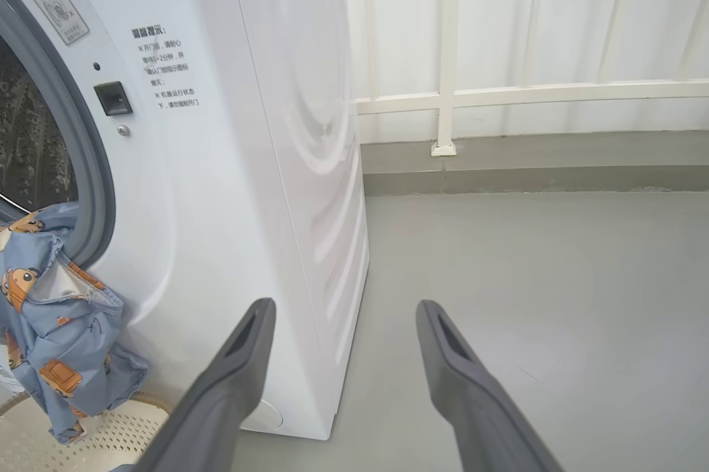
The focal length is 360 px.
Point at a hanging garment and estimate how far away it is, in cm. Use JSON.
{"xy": [46, 310], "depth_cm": 31.0}
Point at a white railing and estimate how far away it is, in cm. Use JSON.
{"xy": [525, 92], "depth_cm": 80.7}
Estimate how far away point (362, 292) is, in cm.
63.7
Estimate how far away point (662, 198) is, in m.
0.746
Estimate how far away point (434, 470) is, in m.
0.401
